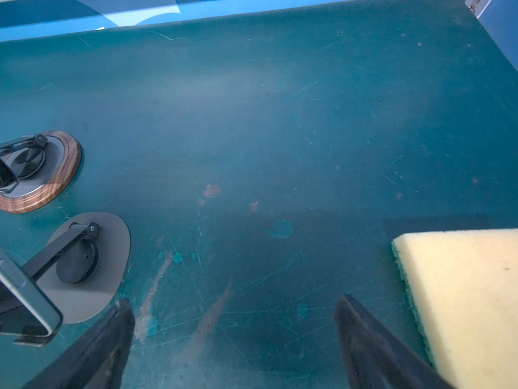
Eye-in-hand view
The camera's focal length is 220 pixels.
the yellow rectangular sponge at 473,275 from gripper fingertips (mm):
145
